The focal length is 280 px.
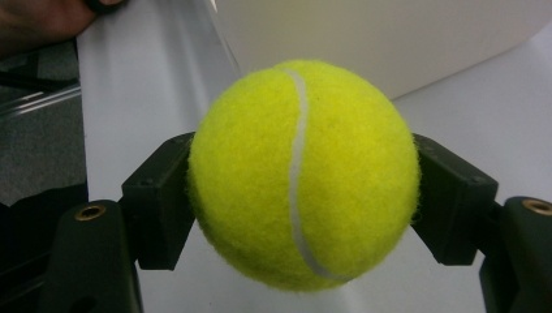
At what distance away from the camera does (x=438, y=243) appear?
7.9 cm

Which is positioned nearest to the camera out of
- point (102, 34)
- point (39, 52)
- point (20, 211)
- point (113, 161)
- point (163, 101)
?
point (113, 161)

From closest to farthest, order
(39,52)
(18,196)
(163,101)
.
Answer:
(163,101) → (18,196) → (39,52)

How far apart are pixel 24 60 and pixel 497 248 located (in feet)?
5.421

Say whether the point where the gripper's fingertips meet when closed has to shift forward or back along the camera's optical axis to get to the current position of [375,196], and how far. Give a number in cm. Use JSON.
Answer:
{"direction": "back", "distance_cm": 4.4}

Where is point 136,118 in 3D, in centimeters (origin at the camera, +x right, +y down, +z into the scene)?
(-11.6, -3.2, 23.5)

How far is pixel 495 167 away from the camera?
19.3 cm

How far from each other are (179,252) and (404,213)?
0.207 feet

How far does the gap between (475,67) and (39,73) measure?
1.489m

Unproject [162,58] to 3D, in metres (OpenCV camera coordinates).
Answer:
(-0.105, -0.091, 0.261)

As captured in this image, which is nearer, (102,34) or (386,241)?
(386,241)

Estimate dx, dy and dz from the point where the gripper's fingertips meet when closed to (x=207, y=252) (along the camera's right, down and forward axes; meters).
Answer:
(-0.053, 0.056, 0.072)

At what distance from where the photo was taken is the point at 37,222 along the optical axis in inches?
11.95

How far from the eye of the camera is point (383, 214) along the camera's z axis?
2.75 inches

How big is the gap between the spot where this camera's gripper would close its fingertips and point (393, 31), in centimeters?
9.1

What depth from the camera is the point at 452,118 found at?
8.30 inches

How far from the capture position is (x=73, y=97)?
1.116 m

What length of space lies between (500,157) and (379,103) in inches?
6.96

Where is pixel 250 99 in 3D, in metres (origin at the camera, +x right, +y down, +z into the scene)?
(-0.006, -0.014, 0.072)

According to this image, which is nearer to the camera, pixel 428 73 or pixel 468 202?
pixel 468 202

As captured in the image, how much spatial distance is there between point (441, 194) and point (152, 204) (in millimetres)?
77

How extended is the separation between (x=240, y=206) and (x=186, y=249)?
0.137m

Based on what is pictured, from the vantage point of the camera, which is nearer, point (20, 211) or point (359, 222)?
point (359, 222)

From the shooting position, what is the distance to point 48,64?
1.175 m

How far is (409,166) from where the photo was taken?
0.250 feet

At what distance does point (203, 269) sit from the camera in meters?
0.181

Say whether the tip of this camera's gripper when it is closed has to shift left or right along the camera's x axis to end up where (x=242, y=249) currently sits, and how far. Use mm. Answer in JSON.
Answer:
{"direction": "left", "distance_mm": 17}
